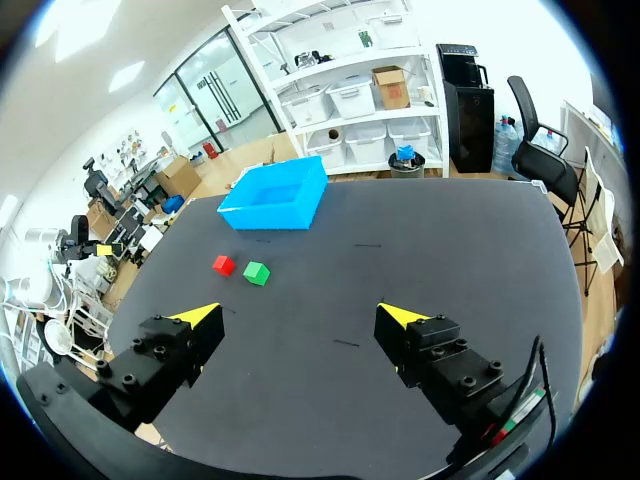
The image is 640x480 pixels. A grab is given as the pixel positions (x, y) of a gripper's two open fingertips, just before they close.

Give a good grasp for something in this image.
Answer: [[251, 293], [267, 260]]

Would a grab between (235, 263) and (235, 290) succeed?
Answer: No

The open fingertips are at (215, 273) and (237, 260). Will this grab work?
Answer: Yes

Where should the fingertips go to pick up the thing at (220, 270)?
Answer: [[215, 279], [236, 256]]

